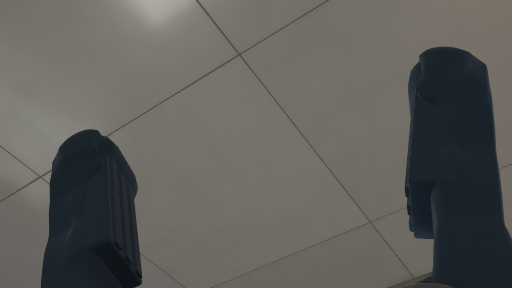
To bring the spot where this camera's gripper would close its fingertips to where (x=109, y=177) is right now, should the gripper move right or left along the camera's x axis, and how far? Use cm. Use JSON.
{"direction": "left", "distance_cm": 3.5}

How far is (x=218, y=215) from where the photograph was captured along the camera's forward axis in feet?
5.52

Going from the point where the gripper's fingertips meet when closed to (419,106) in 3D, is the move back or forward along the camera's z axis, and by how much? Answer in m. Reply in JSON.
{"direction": "back", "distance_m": 0.025}

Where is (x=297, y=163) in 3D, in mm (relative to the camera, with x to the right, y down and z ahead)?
(133, 62, 1529)

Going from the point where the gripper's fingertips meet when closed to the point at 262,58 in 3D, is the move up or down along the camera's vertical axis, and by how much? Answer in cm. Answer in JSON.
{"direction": "up", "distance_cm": 22.6}

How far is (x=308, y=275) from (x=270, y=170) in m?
0.58

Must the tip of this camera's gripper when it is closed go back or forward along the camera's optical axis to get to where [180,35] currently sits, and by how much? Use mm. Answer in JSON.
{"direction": "forward", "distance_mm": 1128}

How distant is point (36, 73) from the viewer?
1325 millimetres

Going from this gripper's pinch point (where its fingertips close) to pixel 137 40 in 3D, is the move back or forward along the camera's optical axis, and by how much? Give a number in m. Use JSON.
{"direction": "forward", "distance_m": 1.138}

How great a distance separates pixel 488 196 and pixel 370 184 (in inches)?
60.98

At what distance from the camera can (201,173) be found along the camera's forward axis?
155.8 centimetres

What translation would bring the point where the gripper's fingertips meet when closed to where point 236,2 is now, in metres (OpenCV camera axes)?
(-0.050, -0.348, 1.070)

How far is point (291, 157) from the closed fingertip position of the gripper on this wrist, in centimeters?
139.5

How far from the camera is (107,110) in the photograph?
140.2cm

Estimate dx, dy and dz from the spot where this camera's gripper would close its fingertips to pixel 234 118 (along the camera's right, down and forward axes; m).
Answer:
(-0.065, -0.070, 1.296)

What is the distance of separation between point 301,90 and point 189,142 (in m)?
0.39

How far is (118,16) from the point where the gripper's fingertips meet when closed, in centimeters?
119.5

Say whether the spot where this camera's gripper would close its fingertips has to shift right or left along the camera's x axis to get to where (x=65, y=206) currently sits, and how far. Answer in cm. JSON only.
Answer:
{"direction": "left", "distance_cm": 4.4}

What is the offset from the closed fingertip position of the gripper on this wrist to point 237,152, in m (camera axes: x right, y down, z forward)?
(-0.059, 0.032, 1.378)

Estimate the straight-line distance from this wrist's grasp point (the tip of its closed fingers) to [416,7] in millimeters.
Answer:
1197
